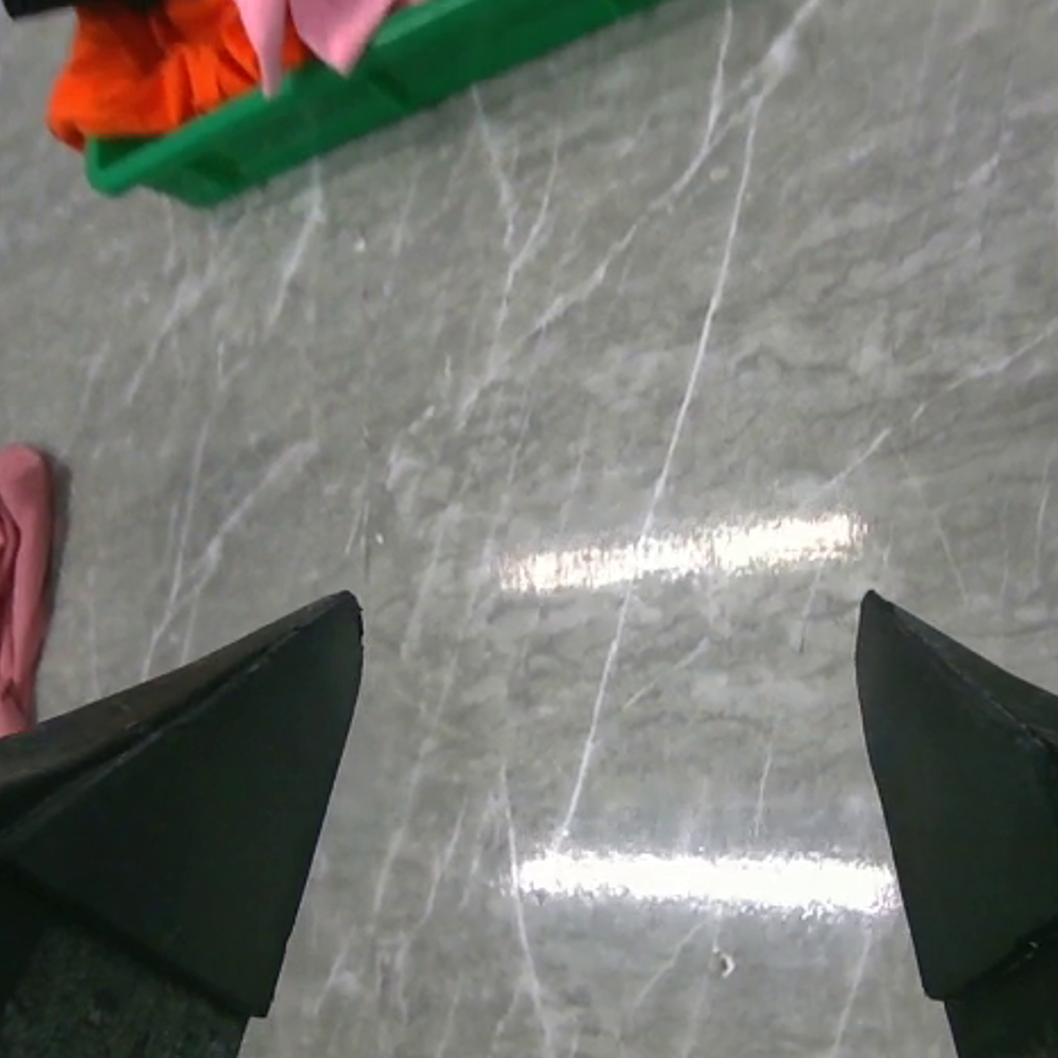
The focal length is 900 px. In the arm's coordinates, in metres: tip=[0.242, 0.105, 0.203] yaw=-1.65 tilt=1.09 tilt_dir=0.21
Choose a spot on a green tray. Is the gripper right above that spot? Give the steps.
Green tray: at (505, 17)
Where the gripper would land: (884, 632)
Error right in the image: about -0.148 m
Error up in the image: about 0.270 m
Image right, in the arm's axes = (cos(yaw), sin(yaw)) = (cos(-1.65), sin(-1.65)) = (-0.079, -0.997)
Image up, in the arm's axes = (-sin(yaw), cos(yaw)) = (0.997, -0.079)
Move = error right * image right + error up * image up = -0.148 * (-0.079, -0.997) + 0.270 * (0.997, -0.079) = (0.281, 0.126) m
New position = tip + move = (0.242, 0.105) + (0.281, 0.126) = (0.523, 0.231) m
Distance to move = sqrt(0.281^2 + 0.126^2) = 0.308 m
Lined up (within 0.02 m)? 0.308 >= 0.02, so no
